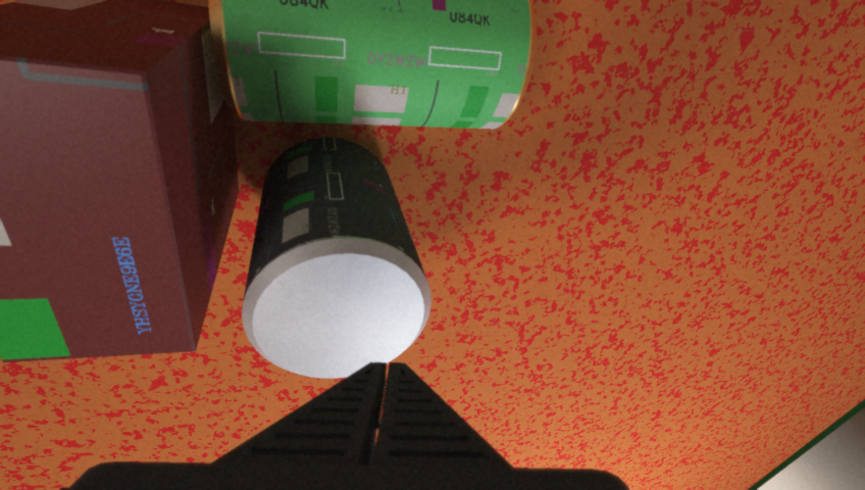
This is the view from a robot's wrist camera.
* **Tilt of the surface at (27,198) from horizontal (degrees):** 0 deg
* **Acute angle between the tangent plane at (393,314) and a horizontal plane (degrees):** 0 deg
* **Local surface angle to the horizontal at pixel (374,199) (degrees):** 90 deg
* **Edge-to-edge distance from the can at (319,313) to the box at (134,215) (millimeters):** 13 mm
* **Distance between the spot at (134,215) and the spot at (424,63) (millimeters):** 110 mm
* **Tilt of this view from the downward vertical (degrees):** 37 deg
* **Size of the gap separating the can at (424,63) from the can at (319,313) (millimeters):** 19 mm
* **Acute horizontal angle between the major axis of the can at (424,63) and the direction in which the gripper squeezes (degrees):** 4 deg
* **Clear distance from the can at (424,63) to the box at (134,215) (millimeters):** 4 mm
